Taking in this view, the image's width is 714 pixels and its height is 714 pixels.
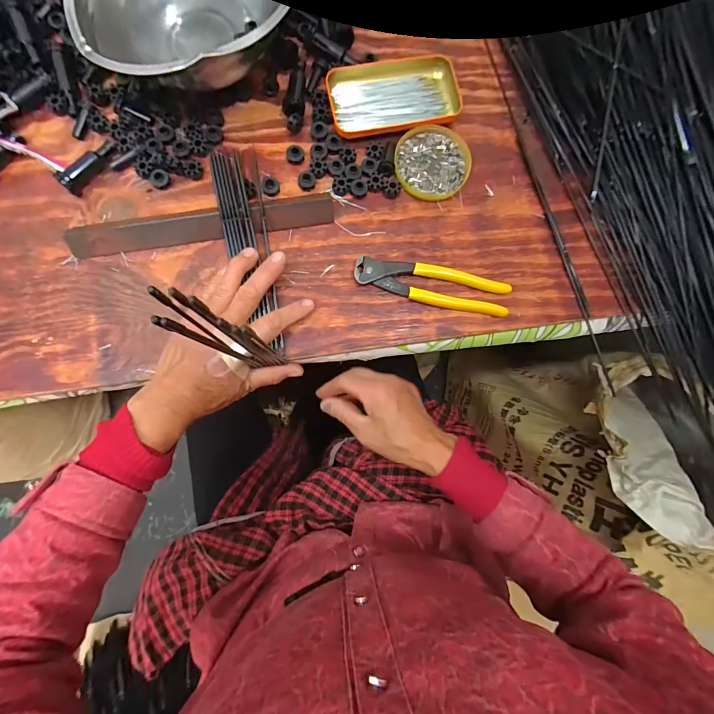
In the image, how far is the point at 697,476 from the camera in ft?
2.22

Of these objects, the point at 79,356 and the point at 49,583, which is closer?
the point at 49,583

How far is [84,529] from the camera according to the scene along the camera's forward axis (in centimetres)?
28.4

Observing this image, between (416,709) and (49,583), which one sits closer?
(416,709)

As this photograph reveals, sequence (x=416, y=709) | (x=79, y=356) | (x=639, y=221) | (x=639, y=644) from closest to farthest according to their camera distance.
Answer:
(x=416, y=709) < (x=639, y=644) < (x=79, y=356) < (x=639, y=221)

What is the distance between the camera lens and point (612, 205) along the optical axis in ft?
1.44

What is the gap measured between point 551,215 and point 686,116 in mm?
171

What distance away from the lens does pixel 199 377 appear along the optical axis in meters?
0.35

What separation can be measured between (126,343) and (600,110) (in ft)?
1.87

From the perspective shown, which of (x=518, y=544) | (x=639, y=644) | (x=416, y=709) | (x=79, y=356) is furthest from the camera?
(x=79, y=356)

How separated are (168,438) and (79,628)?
149 millimetres

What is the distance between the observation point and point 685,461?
0.70 metres

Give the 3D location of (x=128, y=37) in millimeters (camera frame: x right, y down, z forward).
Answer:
(-239, -334, 401)

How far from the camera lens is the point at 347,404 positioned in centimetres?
40.3

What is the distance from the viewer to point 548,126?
0.45 m

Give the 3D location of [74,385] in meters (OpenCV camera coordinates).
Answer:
(-0.277, 0.028, 0.376)

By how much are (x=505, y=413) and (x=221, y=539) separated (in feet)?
2.03

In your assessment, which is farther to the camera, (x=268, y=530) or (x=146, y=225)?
(x=268, y=530)

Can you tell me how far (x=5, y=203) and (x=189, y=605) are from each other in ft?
1.59

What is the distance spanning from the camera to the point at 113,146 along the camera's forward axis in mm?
403

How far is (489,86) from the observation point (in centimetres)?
45.5

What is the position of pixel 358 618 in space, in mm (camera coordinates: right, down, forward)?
(1, 181, 265)

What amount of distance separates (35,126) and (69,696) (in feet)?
1.72
